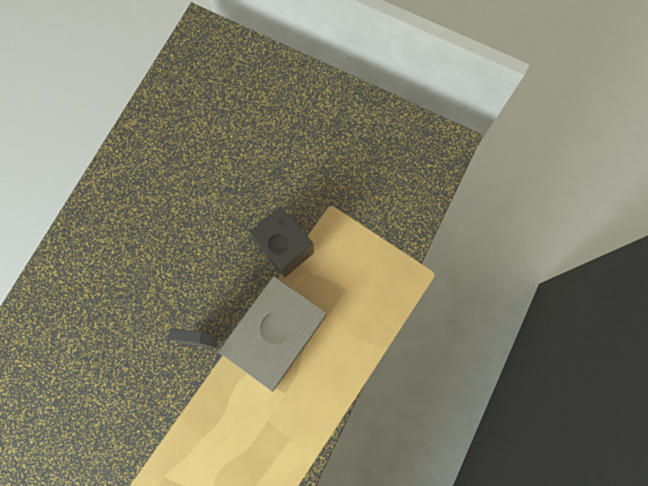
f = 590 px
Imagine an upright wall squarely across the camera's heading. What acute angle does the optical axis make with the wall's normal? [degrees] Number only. 77
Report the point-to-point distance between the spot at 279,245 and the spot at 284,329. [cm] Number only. 13
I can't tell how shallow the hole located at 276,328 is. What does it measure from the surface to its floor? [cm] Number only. 1
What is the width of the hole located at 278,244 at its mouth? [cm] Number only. 3
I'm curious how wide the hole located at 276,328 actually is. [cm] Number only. 5
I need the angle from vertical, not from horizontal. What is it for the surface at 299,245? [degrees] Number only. 89
